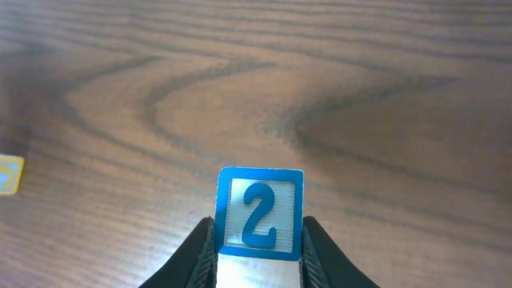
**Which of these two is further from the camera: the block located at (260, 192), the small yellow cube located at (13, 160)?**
the small yellow cube

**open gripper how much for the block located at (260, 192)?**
1.1 inches

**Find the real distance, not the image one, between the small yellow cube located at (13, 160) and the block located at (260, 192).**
9.3 inches

